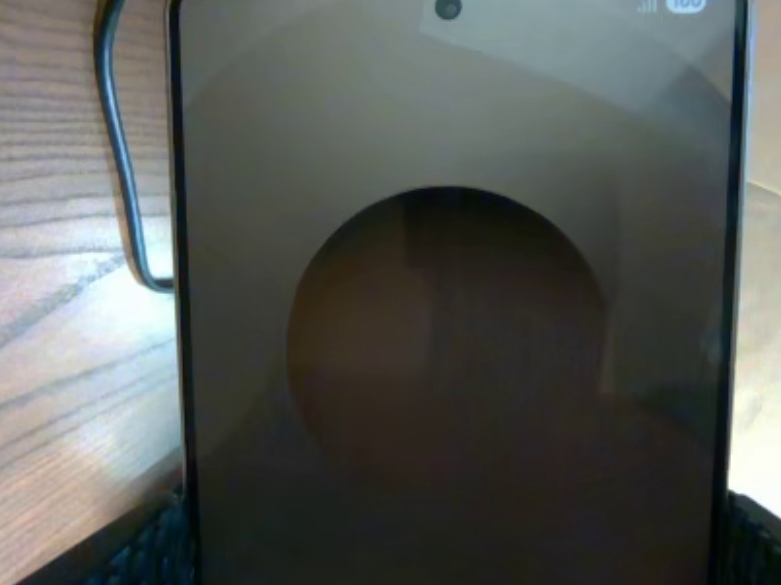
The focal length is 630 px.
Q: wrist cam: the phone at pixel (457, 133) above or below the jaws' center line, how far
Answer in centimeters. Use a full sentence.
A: The up/down offset of the phone at pixel (457, 133) from the tool axis, in the tool frame, is 5.6 cm up.
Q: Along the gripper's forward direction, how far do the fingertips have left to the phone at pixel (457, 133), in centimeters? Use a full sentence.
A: The remaining forward travel before the fingers are even with the phone at pixel (457, 133) is 1.4 cm.
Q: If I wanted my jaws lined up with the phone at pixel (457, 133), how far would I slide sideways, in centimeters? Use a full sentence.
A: Laterally, the phone at pixel (457, 133) lies away from the gripper tips by 0.1 cm right.
